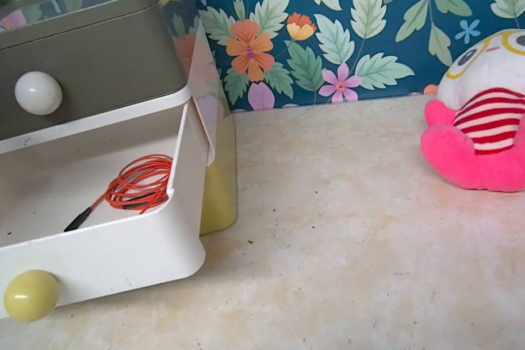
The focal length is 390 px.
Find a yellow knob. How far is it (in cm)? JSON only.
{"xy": [32, 288], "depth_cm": 22.9}
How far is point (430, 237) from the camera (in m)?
0.334
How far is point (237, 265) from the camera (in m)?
0.355
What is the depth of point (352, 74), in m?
0.542
